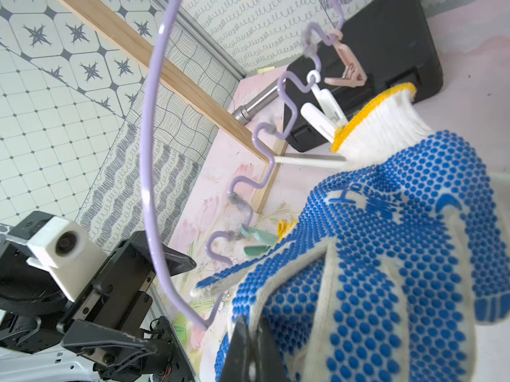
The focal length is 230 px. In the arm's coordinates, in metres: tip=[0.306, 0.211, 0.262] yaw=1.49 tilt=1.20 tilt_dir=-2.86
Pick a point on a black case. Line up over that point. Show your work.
Black case: pixel (386, 33)
Where the gripper would land: (405, 354)
Gap right in the image ≈ 0.117 m (measured parallel to the ground, though from here the point appears left of the landing spot)
Gap up in the image ≈ 0.364 m
Image right, in the arm's axes = (cos(yaw), sin(yaw)) = (cos(1.49), sin(1.49)) = (0.081, 0.997)
Image up, in the arm's axes = (-sin(yaw), cos(yaw)) = (-0.997, 0.081)
Move = gap right × image right + gap up × image up = 0.117 × (0.081, 0.997) + 0.364 × (-0.997, 0.081) = (-0.353, 0.146) m
New position = tip + move = (0.306, 0.211) + (-0.353, 0.146) = (-0.047, 0.357) m
Distance to move = √((-0.353)² + 0.146²) = 0.382 m
Lined up before moving (within 0.02 m)? 0.382 ≥ 0.02, so no
